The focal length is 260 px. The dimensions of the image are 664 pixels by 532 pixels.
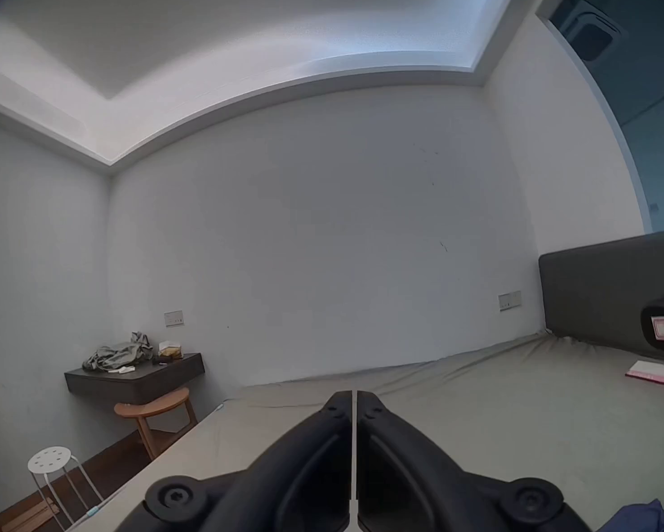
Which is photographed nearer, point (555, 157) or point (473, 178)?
point (555, 157)

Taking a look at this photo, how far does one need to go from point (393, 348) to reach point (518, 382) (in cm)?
72.6

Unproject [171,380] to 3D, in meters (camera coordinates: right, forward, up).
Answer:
(-0.920, 1.171, -0.619)

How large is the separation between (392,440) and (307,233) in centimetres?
145.0

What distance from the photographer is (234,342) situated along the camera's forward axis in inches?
58.63

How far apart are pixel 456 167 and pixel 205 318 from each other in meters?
1.89

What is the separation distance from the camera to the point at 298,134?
5.112 feet

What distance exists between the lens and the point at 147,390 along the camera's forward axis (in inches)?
38.39

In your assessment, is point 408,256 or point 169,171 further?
point 169,171

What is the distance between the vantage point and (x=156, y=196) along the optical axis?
1.65 metres

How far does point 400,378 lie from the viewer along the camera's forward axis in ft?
3.88

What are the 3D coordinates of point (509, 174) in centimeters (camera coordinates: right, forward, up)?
(118.6, 139.4, 65.1)

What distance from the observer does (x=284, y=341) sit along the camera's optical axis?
4.765 feet

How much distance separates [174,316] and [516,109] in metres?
2.71

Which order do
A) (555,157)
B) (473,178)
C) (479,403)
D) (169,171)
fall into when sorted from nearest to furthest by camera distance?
(479,403) → (555,157) → (473,178) → (169,171)

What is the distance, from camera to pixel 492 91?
1370 mm

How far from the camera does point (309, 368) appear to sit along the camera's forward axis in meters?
1.42

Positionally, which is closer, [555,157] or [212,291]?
[555,157]

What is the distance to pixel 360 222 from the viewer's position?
1462mm

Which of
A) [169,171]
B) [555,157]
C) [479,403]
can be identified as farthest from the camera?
[169,171]

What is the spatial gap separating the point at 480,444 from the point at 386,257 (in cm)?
107.0

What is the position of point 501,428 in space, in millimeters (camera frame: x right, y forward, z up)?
(503, 548, -487)

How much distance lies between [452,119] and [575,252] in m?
1.18
